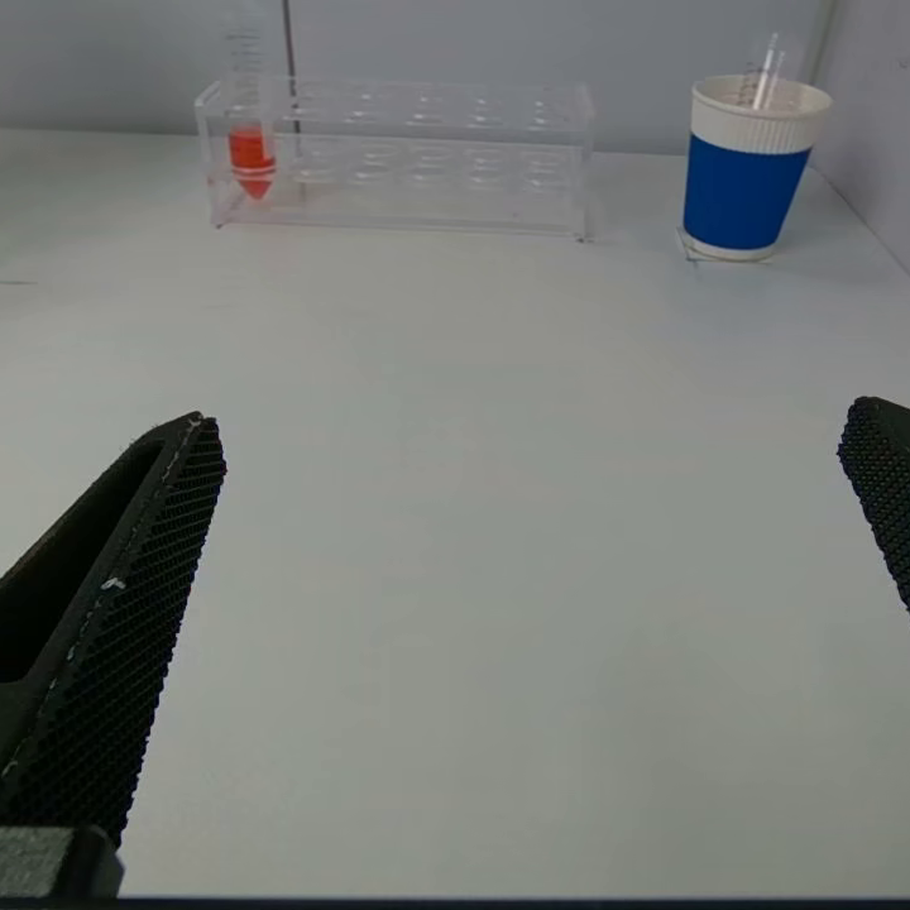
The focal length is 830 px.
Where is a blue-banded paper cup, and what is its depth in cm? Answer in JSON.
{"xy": [751, 143], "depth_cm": 45.2}
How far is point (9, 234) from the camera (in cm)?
50.1
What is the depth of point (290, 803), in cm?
22.3
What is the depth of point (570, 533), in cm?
31.0
